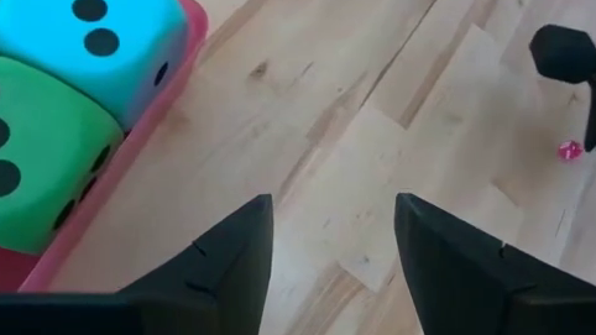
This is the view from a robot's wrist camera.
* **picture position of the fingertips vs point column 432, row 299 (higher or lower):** higher
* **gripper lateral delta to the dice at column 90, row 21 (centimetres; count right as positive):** -12.1
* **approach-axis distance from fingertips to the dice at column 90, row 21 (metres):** 0.121
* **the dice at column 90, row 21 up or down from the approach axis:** up
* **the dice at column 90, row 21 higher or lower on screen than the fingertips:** higher
